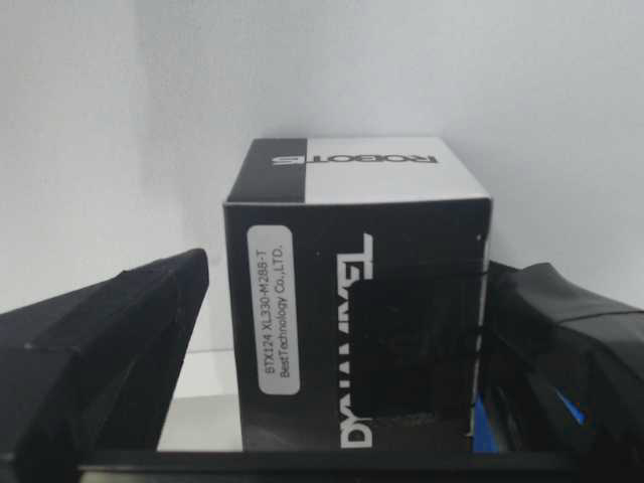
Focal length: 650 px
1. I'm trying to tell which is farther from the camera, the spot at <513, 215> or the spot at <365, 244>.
spot at <513, 215>
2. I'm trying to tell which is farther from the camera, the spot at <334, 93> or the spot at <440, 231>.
spot at <334, 93>
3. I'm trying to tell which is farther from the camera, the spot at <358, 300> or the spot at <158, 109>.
spot at <158, 109>
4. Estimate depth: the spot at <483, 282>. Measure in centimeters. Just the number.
13.6
